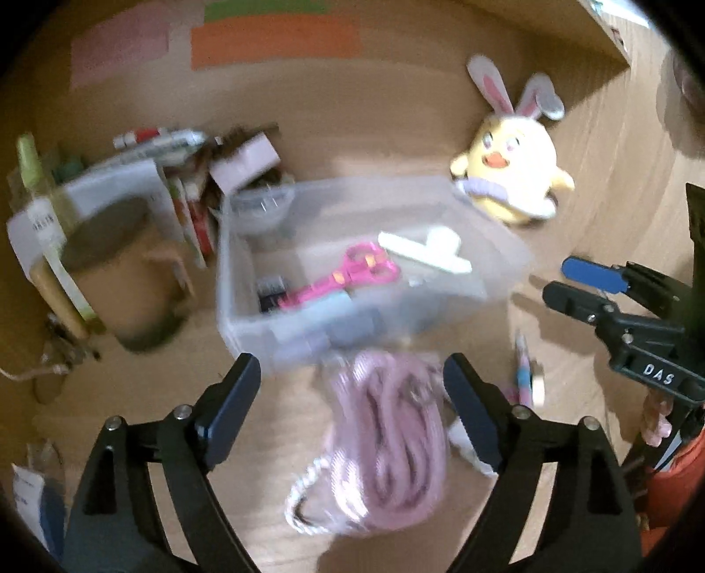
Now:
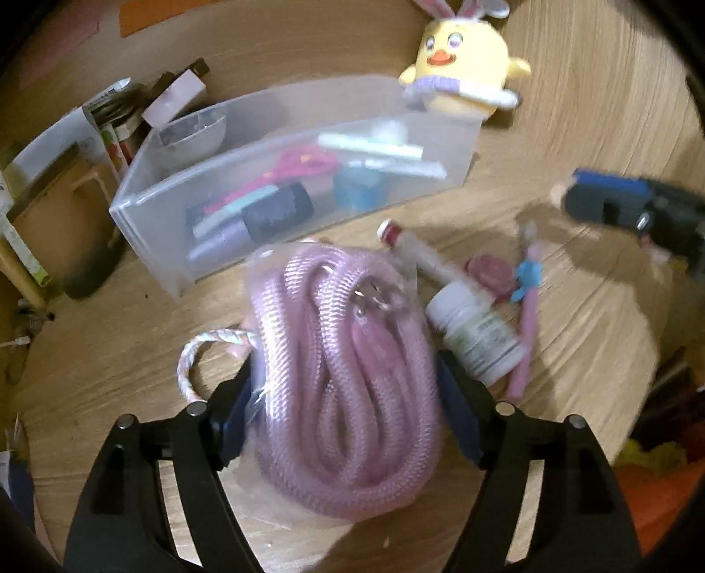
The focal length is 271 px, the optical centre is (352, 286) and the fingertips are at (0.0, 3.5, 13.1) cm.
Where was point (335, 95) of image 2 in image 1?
[397, 191]
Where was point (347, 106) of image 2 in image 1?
[406, 203]
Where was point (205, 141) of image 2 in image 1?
[275, 217]
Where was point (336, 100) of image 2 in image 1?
[398, 196]
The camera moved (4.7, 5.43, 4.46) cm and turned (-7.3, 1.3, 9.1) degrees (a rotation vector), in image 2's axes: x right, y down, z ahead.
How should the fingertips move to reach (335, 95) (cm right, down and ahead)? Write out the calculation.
Same point in image 1: (397, 191)
Lens distortion: too large to triangulate
Estimated depth ≈ 24.1 cm
Right of the camera ≈ -1.8 cm
Down from the camera ≈ -20.6 cm
Offset = (right, down, depth) − fingertips = (-1.8, -20.6, 24.1) − (0.0, 3.5, 13.1) = (-1.8, -24.1, 11.0) cm
Between the fingers? no
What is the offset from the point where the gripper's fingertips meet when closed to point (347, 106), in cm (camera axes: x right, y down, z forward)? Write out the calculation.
Same point in image 1: (406, 203)
Lens distortion: too large to triangulate
Estimated depth ≈ 25.6 cm
Right of the camera ≈ -0.6 cm
Down from the camera ≈ -20.2 cm
Offset = (right, down, depth) − fingertips = (-0.6, -20.2, 25.6) − (0.0, 3.5, 13.1) = (-0.6, -23.7, 12.5) cm
Between the fingers? no
